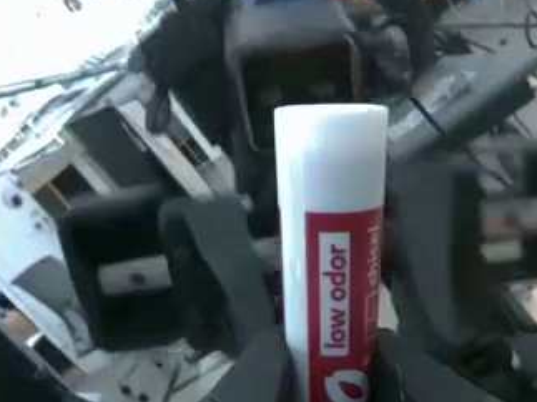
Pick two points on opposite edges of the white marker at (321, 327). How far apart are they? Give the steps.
Actual size ≈ 1.5 cm
Opposite edges: (285, 327), (376, 327)
Apparent size = 376 - 285 = 91 px
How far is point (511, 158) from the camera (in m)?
0.194
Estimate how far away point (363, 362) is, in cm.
9.0
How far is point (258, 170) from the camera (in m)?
0.208
